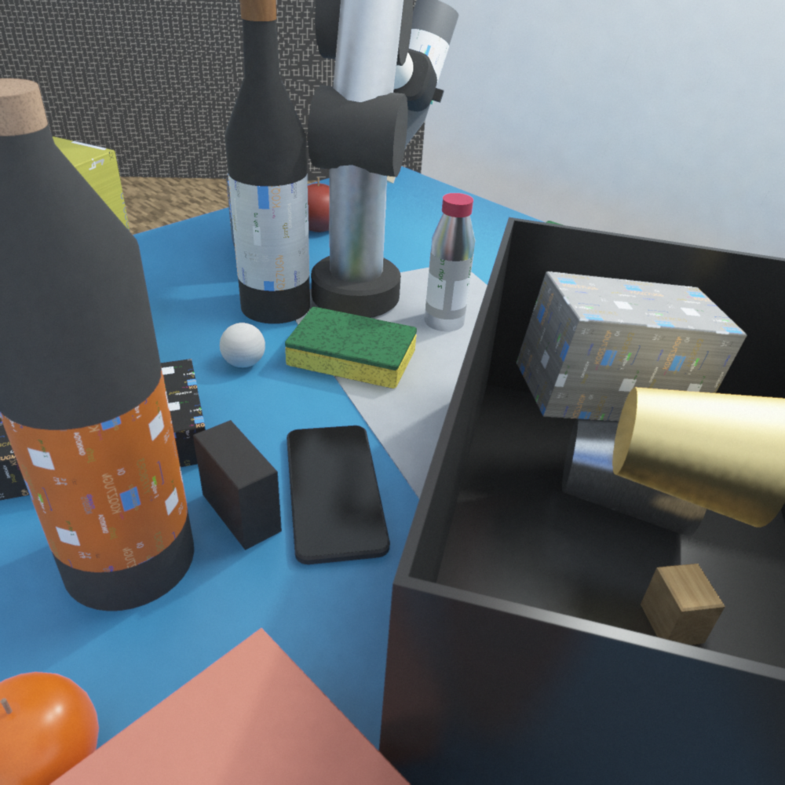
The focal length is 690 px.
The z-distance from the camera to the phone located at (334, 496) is fifty-three centimetres.
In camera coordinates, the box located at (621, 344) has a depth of forty-six centimetres.
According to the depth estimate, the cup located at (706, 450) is forty-one centimetres from the camera.
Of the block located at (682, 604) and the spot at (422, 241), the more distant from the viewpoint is the spot at (422, 241).
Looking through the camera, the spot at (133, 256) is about thirty-five centimetres away.
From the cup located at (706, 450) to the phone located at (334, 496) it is twenty-six centimetres.
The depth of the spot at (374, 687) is forty-two centimetres.
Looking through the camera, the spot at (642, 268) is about fifty-six centimetres away.
